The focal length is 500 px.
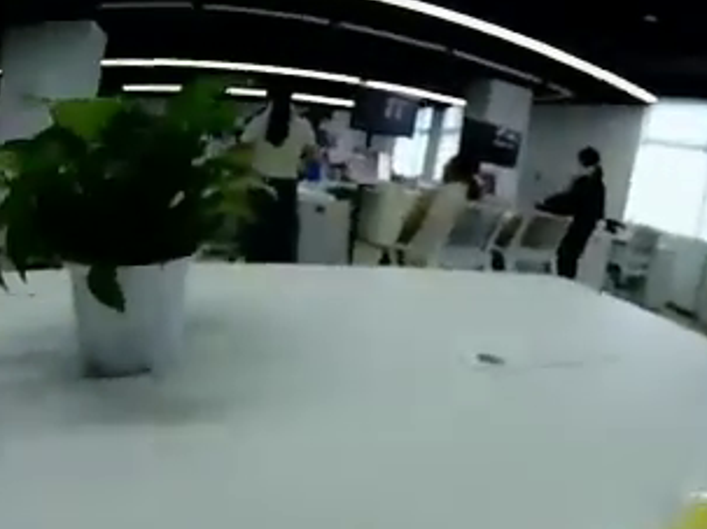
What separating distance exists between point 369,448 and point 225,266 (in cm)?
67.6

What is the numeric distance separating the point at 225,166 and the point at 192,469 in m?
0.332

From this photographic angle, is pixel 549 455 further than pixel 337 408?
No

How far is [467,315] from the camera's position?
33.51 inches

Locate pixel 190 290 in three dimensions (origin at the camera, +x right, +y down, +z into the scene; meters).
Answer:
(-0.285, 0.036, 0.826)

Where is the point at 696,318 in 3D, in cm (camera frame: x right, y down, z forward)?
(310.1, 41.7, 371.1)

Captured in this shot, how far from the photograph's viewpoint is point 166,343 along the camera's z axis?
54.8 centimetres

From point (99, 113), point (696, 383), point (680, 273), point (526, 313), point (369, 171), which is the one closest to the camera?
point (99, 113)

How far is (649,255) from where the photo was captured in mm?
4051

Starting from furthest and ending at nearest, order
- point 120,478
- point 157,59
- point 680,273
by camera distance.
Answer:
point 157,59, point 680,273, point 120,478

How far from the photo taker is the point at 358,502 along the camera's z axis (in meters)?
0.343

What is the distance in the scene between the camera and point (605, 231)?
400.5cm

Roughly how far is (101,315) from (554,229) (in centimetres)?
308.3

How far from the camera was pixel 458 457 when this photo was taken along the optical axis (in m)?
0.410

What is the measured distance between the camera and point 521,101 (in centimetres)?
572.7

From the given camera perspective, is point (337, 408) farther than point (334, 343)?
No

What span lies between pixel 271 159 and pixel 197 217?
2364mm

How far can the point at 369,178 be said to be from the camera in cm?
361.1

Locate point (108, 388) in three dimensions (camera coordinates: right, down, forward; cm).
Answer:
(-26.6, 11.6, 46.8)

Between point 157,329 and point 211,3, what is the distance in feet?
17.118

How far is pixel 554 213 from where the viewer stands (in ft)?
10.355

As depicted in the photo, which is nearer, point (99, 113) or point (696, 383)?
point (99, 113)

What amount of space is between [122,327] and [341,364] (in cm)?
26.7
